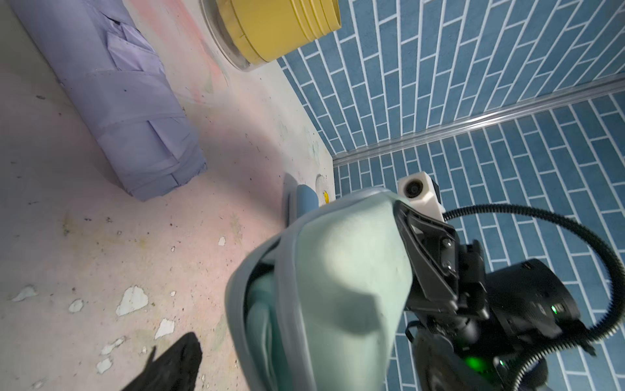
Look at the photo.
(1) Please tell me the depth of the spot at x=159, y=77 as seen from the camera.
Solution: 0.169 meters
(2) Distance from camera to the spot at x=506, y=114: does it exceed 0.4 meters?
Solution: yes
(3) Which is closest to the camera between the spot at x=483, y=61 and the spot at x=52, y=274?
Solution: the spot at x=52, y=274
